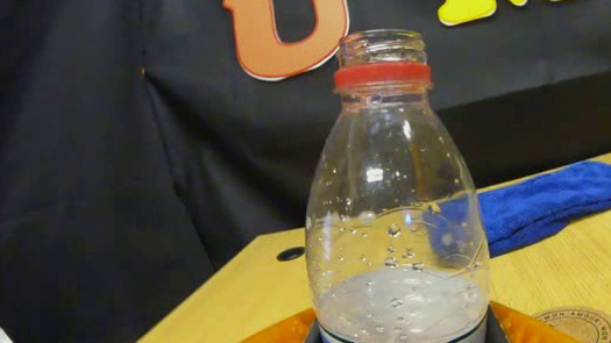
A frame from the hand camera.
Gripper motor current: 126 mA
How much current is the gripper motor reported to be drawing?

126 mA

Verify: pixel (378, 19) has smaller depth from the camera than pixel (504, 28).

no

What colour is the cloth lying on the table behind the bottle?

Bright blue

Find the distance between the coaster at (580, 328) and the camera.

20.2 cm

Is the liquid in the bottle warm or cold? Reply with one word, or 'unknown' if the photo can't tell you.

Unknown

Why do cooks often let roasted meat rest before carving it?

Resting helps the meat keep more of its juices when it is cut.

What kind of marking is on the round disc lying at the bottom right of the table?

It has dark lettering running around its edge.

